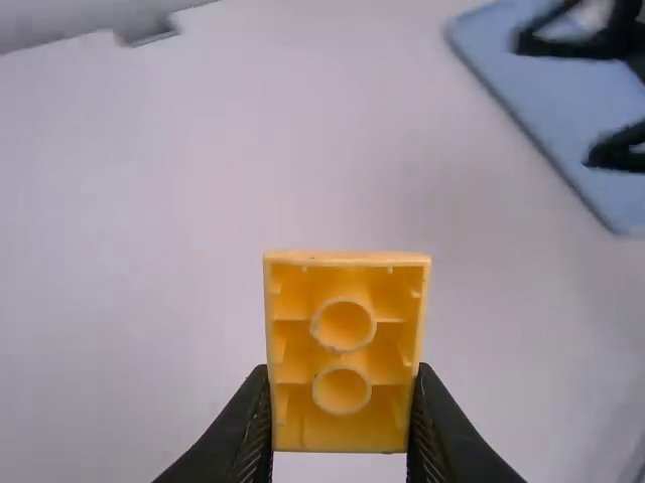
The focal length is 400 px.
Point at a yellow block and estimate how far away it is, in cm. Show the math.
Location: (342, 288)
Opposite edges: (267, 351), (420, 353)
Apparent size = √((420 - 267)² + (353 - 351)²) = 153 px
True size ≈ 3.2 cm
Distance = focal length × true size / apparent size = 400 × 3.2 / 153 = 8.4 cm
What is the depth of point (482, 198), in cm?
46.3
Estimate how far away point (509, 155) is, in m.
0.50
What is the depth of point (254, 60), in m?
0.44
